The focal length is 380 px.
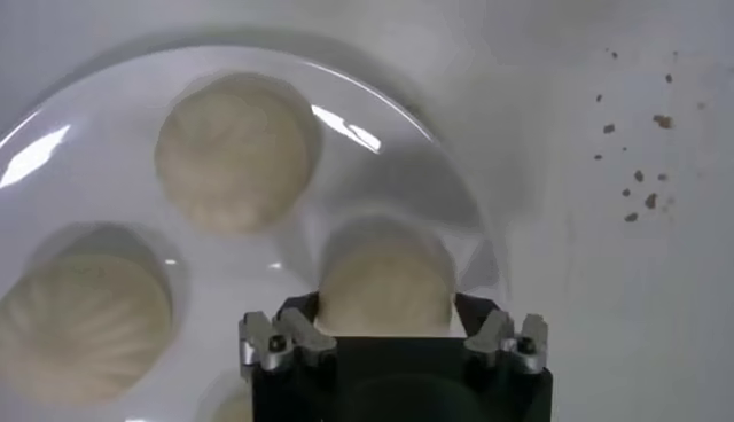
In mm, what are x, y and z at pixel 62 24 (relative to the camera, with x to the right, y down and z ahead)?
(-181, -110, 219)

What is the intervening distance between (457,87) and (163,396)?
10.75 inches

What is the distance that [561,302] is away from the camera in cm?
26.2

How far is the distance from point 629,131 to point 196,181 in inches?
11.06

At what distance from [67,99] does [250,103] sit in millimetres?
96

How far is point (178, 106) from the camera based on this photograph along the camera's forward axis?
0.685 ft

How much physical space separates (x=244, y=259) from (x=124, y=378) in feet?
0.309

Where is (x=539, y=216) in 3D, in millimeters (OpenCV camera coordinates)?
(115, 2, 255)

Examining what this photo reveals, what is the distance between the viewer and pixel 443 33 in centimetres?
24.0

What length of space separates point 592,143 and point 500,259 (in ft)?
0.333

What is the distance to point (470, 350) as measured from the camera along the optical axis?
15.4cm

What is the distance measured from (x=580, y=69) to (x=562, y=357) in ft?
0.655

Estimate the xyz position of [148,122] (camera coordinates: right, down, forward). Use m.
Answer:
(-0.127, -0.052, 0.213)

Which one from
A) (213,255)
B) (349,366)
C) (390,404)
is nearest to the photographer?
(390,404)

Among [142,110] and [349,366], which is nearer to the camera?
[349,366]

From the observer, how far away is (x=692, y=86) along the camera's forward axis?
0.853ft

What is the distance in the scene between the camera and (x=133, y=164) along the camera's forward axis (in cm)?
21.8

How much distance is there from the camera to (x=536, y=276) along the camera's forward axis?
25.8 centimetres

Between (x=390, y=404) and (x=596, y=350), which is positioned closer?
(x=390, y=404)

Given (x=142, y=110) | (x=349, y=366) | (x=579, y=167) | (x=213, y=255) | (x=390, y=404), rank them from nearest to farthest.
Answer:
(x=390, y=404), (x=349, y=366), (x=142, y=110), (x=213, y=255), (x=579, y=167)

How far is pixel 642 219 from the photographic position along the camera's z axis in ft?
0.864

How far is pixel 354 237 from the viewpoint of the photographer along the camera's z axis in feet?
0.815
